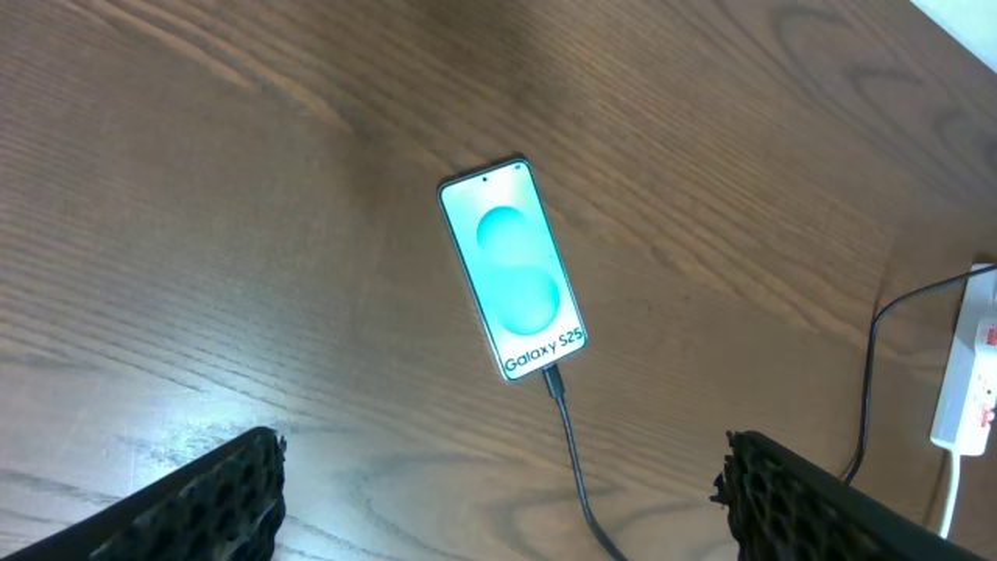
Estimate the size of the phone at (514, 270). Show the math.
Actual size ≈ 14.6 cm
Opposite edges: (480, 170), (547, 364)
Apparent size = √((547 - 480)² + (364 - 170)²) = 205 px
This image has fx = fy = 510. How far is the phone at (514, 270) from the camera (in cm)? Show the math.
Distance = focal length × actual size / apparent size = 510 × 14.6 / 205 = 36.3 cm
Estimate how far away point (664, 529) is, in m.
0.422
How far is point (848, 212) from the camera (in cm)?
48.4
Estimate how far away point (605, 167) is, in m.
0.388
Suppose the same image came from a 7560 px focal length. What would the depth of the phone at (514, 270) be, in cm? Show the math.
Distance = focal length × actual size / apparent size = 7560 × 14.6 / 205 = 538.4 cm
